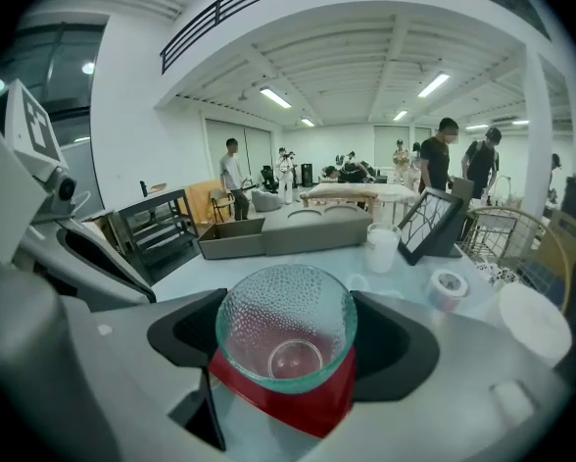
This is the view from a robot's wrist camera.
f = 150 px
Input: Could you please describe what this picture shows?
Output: A gripper is at a clear textured glass bowl above a light table, with people standing in a large white room behind it.
Input: Give me the range from the camera to the surface at x=312, y=118. [centimeters]
Output: 417 centimetres
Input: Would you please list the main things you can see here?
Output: Glass bowl, gripper, grey box, picture frame, white cup, tape roll, people
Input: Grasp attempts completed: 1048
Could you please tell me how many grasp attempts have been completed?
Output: 1048 grasp attempts have been completed.
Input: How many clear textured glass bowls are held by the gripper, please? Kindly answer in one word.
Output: One
